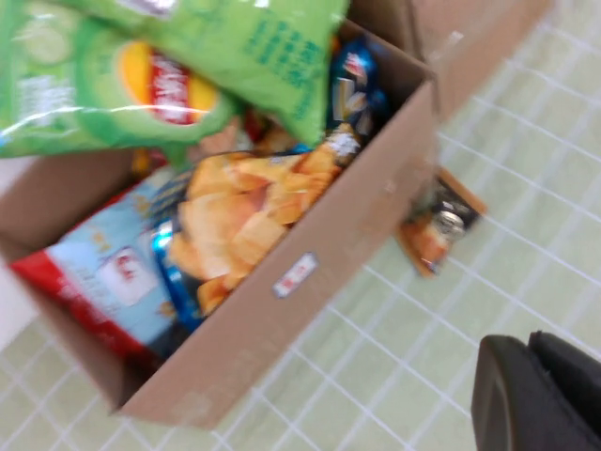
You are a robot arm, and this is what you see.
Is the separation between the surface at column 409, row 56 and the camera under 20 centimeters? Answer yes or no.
No
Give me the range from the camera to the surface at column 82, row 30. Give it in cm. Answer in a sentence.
Seen from the camera, the surface at column 82, row 30 lies at a depth of 34.6 centimeters.
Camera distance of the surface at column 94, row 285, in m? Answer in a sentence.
From where the picture was taken, the surface at column 94, row 285 is about 0.413 meters away.
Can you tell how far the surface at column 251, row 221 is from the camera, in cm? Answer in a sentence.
The surface at column 251, row 221 appears at a camera distance of 36.6 centimeters.
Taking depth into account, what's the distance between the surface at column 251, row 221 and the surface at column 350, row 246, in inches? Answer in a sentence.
The straight-line distance between the surface at column 251, row 221 and the surface at column 350, row 246 is 4.6 inches.
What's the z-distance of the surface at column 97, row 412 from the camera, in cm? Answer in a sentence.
In this image, the depth of the surface at column 97, row 412 is roughly 52.8 centimeters.
